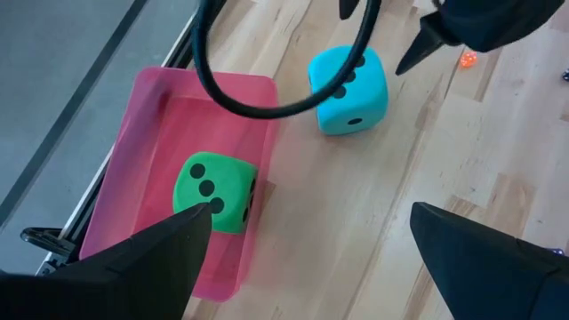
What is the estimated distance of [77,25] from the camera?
1657 mm

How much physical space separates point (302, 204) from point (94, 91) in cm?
162.1

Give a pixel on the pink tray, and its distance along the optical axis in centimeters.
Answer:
[160, 116], 41.7 centimeters

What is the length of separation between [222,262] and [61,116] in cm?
164.9

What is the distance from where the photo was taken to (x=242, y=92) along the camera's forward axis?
38.7 centimetres

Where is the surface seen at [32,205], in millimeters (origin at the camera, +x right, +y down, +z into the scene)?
(-1256, 213, 1406)

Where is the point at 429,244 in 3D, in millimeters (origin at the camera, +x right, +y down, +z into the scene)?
(47, 27, 95)

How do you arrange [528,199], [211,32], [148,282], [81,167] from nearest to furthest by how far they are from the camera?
[148,282] < [528,199] < [211,32] < [81,167]

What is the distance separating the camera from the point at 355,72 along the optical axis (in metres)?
0.315

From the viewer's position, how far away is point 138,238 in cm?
7.5

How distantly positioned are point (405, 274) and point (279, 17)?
15.65 inches

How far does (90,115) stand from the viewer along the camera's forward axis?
149.2cm

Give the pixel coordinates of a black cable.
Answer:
(264,113)

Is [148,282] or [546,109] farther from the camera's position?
[546,109]

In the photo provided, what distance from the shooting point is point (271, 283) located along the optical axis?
0.350 m

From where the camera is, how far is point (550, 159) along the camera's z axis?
34.0 centimetres

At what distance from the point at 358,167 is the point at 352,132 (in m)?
0.046

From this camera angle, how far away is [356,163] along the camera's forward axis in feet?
1.217

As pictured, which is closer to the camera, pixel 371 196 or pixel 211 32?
pixel 371 196
